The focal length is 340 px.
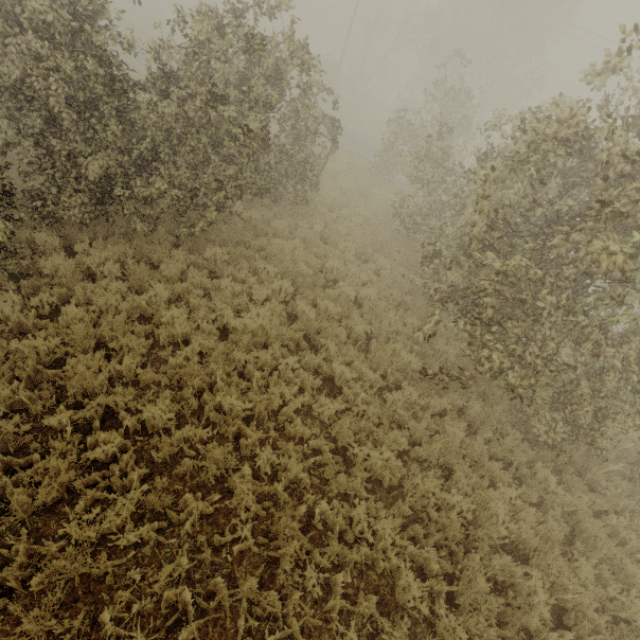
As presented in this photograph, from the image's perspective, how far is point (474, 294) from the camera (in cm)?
613

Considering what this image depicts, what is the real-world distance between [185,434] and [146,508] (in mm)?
1126

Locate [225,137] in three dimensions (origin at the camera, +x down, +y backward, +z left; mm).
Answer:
(-3894, -7329, 2025)

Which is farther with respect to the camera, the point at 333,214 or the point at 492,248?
the point at 333,214

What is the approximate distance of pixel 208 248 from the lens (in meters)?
8.46

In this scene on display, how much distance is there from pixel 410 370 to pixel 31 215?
904 cm

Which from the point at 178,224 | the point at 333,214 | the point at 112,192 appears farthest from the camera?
the point at 333,214

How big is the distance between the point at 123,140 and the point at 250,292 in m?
4.25

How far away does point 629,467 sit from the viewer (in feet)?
24.3

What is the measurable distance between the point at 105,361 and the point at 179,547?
10.2ft

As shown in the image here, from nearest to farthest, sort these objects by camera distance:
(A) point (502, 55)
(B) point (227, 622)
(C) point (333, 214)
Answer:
(B) point (227, 622), (C) point (333, 214), (A) point (502, 55)

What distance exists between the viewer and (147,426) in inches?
203

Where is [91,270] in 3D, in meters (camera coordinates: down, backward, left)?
(-1.07, -7.43, 4.99)

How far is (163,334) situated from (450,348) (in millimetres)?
6514

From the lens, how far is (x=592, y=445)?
610cm

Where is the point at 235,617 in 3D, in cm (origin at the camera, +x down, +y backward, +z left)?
(353, -394, 100)

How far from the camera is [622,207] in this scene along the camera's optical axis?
13.4 feet

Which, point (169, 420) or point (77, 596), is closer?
point (77, 596)

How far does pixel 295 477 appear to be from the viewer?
5.25m

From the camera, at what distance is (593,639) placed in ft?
15.4

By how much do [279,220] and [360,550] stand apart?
905cm

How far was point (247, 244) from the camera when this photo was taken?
986cm
